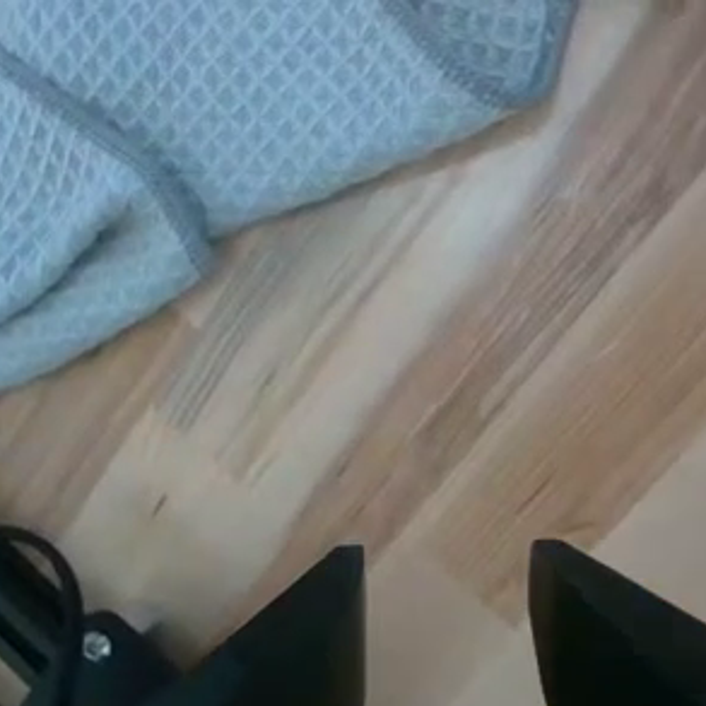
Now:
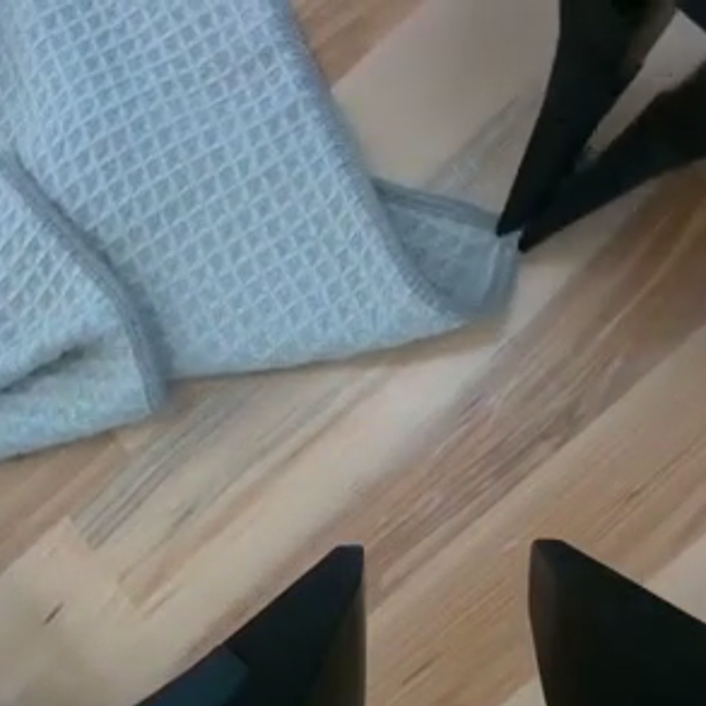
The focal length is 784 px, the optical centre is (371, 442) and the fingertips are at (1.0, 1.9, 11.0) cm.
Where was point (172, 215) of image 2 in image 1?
[168, 61]
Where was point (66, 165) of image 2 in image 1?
[47, 34]
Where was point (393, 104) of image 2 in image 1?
out of view
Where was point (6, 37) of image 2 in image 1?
out of view
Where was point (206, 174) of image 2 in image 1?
[191, 5]
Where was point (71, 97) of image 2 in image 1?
out of view
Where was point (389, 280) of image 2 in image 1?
[414, 69]
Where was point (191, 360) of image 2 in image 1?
[224, 210]
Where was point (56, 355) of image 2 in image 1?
[92, 238]
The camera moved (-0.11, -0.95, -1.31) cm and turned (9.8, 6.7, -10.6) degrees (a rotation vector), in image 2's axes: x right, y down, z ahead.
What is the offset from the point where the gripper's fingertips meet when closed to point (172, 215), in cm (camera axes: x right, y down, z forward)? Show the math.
Match in image 1: (168, 61)
Lens distortion: small
Without the rotation = (168, 61) rotated by (-9.8, -6.7, 10.6) degrees = (145, 169)
Shift in y = 169 − 215 = -46 px
Pixels from centre = 169 − 442 = -273 px
Depth = (focal length × move down − pixels from centre × move ahead) / shift = (784 × (-0.95) − (-273) × (-1.31)) / (-46) = (-744.8 − 357.63) / (-46) = -1102.43 / (-46) = 24.0 cm
Right of the camera = (x − centre x) × depth / focal length = (172 − 371) × 24.0 / 784 = -6.1 cm
Down from the camera = (y − centre y) × depth / focal length = (215 − 442) × 24.0 / 784 = -6.9 cm
From the fingertips = (right, down, depth) − fingertips = (-6.1, -6.9, 24.0) − (1.0, 1.9, 11.0) = (-7.1, -8.8, 13.0) cm
Between the fingers? no
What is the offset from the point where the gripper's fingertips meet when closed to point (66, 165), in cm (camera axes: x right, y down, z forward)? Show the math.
Match in image 1: (47, 34)
Lens distortion: small
Without the rotation = (47, 34) rotated by (-9.8, -6.7, 10.6) degrees = (33, 118)
Shift in y = 118 − 165 = -47 px
Pixels from centre = 118 − 442 = -324 px
Depth = (focal length × move down − pixels from centre × move ahead) / shift = (784 × (-0.95) − (-324) × (-1.31)) / (-47) = (-744.8 − 424.44) / (-47) = -1169.24 / (-47) = 24.9 cm
Right of the camera ≈ -9.8 cm
Down from the camera ≈ -8.9 cm
From the fingertips = (right, down, depth) − fingertips = (-9.8, -8.9, 24.9) − (1.0, 1.9, 11.0) = (-10.8, -10.8, 13.9) cm
Between the fingers? no
